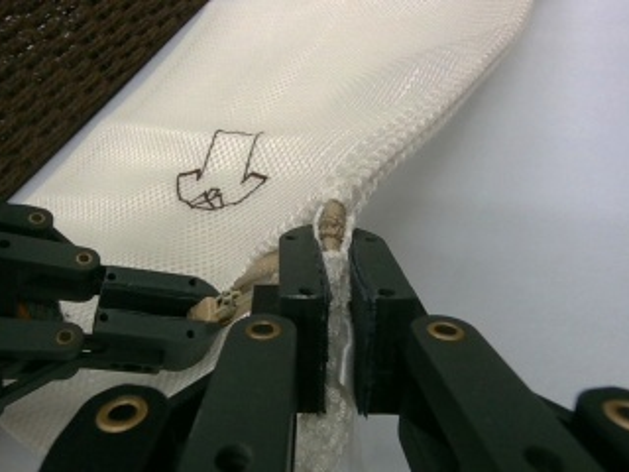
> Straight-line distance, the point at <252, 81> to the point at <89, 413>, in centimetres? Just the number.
28.8
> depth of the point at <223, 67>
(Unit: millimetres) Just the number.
331
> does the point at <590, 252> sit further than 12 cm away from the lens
yes
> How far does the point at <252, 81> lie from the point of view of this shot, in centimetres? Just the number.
30.6
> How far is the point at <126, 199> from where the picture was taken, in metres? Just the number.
0.255
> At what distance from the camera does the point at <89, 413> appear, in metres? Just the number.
0.053
